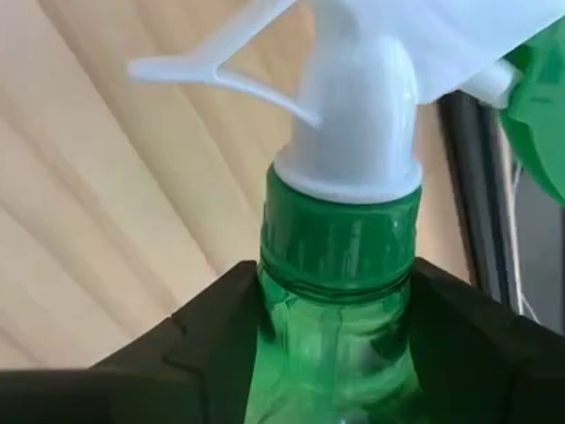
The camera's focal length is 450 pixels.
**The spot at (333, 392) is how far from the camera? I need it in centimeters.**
8.8 centimeters

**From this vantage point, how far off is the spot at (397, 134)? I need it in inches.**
3.0 inches

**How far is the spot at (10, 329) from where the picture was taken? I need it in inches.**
7.5 inches

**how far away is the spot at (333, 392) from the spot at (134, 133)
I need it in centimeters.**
12.5 centimeters

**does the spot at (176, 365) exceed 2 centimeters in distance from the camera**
Yes

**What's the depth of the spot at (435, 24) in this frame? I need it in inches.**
2.7 inches

